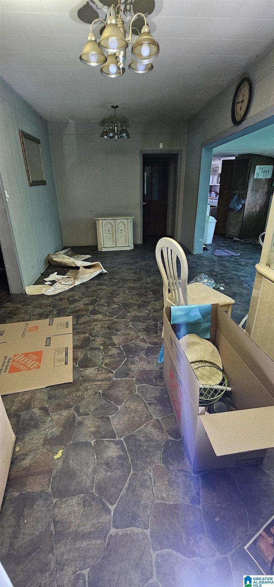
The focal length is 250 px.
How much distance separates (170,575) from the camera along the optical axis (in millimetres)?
972

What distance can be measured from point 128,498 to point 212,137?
4.49 m

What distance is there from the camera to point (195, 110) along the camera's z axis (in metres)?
4.48

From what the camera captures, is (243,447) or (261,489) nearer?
(243,447)

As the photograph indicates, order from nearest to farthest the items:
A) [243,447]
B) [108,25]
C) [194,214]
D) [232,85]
[243,447] < [108,25] < [232,85] < [194,214]

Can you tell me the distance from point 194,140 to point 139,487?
543 centimetres

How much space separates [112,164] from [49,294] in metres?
3.54

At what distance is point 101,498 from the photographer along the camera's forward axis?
1211mm

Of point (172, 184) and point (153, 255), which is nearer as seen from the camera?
point (153, 255)

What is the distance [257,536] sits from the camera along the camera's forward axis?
1.06 meters

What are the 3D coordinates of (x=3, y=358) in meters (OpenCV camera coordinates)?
(-1.12, 0.54, 2.11)

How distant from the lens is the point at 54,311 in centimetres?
293

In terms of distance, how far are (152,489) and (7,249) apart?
3015 millimetres

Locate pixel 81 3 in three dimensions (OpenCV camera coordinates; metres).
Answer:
(-0.40, -2.12, 1.85)

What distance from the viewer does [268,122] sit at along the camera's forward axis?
2.59 m

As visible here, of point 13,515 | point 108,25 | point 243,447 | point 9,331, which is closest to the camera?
point 243,447

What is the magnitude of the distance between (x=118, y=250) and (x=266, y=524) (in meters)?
5.02

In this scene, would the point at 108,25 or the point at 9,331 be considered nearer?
the point at 108,25

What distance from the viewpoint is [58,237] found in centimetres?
551

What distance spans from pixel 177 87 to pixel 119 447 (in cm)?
422

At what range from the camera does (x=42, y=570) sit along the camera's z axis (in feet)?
3.25

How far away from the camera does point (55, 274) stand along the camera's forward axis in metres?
4.00

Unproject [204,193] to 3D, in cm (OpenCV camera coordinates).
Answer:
(127, -187, 472)
